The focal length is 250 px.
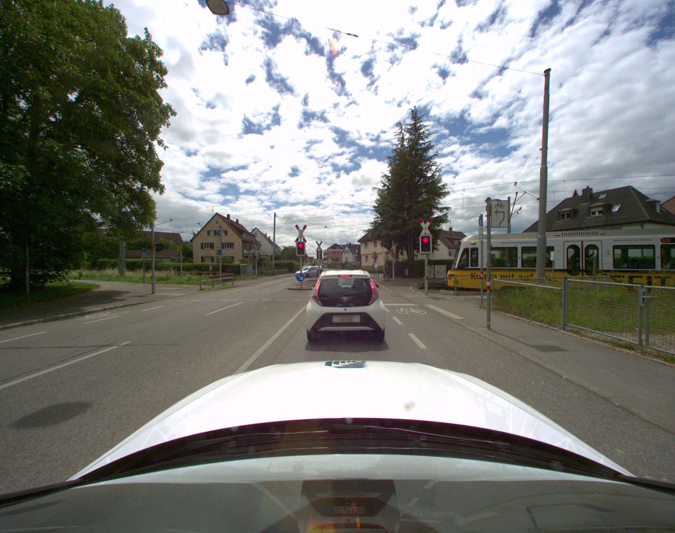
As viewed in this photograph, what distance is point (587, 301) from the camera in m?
7.75

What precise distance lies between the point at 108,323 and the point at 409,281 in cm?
2181

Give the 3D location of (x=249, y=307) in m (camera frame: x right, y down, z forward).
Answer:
(-3.59, 1.62, 9.82)

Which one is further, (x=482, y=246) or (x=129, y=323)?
(x=482, y=246)

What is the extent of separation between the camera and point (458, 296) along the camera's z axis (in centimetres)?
1272

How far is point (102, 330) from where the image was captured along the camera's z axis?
6406mm

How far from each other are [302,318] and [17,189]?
31.3ft

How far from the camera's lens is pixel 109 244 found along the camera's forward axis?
5072cm

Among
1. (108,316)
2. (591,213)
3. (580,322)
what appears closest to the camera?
(580,322)

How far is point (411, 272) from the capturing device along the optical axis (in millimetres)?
27810

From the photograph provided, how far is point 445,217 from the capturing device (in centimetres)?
2522

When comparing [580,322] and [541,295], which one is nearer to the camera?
[580,322]

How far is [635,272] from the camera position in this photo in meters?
12.5

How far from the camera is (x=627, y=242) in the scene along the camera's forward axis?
41.6 feet

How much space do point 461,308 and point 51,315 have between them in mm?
13690

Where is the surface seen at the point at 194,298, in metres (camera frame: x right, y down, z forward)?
(-7.68, 1.70, 13.09)

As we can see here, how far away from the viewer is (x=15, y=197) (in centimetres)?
815

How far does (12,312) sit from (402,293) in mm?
15935

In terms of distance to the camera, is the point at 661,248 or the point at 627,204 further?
the point at 627,204

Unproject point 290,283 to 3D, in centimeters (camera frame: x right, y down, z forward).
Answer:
(-494, 170, 2425)

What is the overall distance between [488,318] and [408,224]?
71.4 ft

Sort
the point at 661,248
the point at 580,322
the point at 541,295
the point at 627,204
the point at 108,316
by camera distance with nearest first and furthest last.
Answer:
1. the point at 580,322
2. the point at 541,295
3. the point at 108,316
4. the point at 661,248
5. the point at 627,204

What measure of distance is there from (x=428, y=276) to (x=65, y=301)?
26.1 meters
